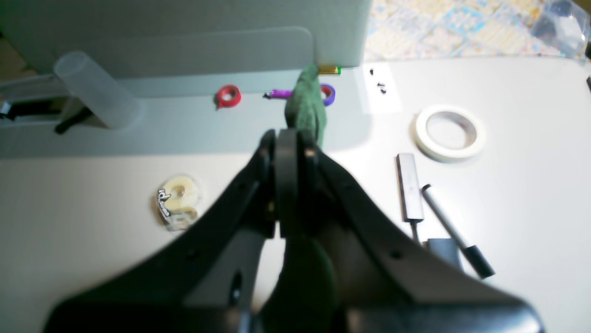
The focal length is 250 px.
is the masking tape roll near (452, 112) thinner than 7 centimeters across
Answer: no
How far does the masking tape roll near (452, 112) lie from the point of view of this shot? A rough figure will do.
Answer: 19 inches
